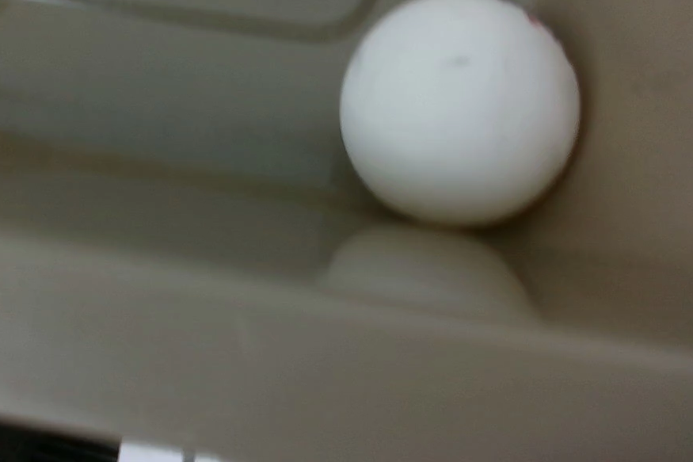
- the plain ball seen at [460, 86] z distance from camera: 4 inches
